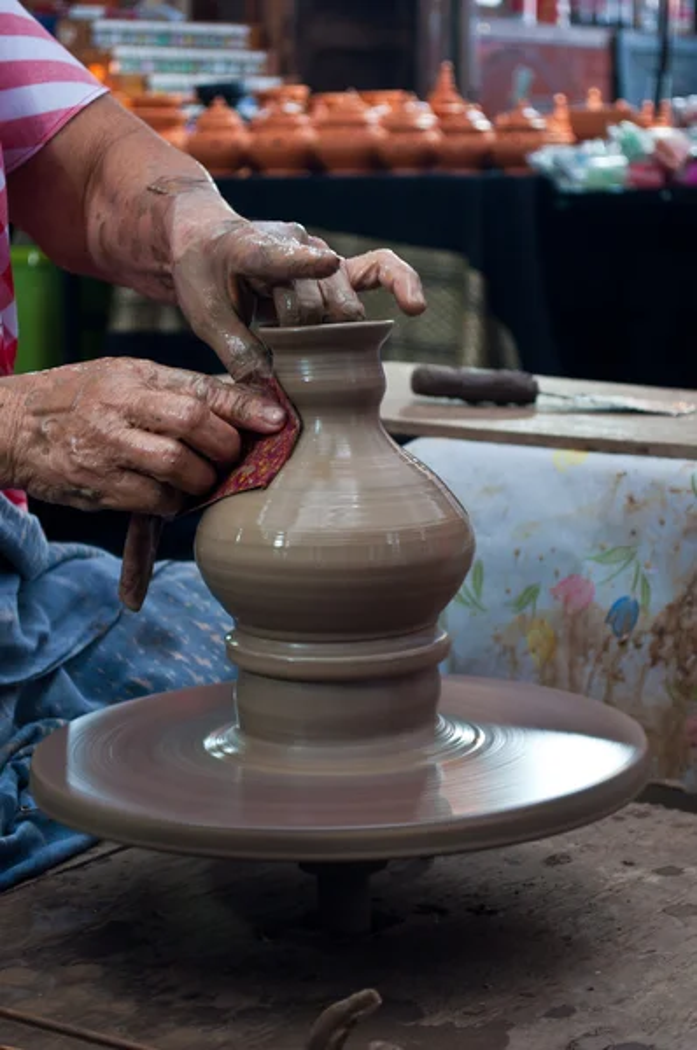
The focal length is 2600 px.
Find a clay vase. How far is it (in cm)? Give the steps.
Position in the image: (337, 560)
Edges: (337, 326), (337, 742)
Span in pixels = 742 - 326 = 416 px
Physical span ≈ 24.2 cm
Depth = focal length * physical span / span in pixels = 2600 * 24.2 / 416 = 151.2 cm
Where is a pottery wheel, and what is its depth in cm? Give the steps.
Position in the image: (342, 788)
Edges: (32, 783), (647, 762)
Span in pixels = sqrt((647 - 32)^2 + (783 - 762)^2) = 615 px
Physical span ≈ 34.9 cm
Depth = focal length * physical span / span in pixels = 2600 * 34.9 / 615 = 147.5 cm
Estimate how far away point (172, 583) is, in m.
1.96
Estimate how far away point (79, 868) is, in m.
1.58
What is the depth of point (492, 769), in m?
1.49
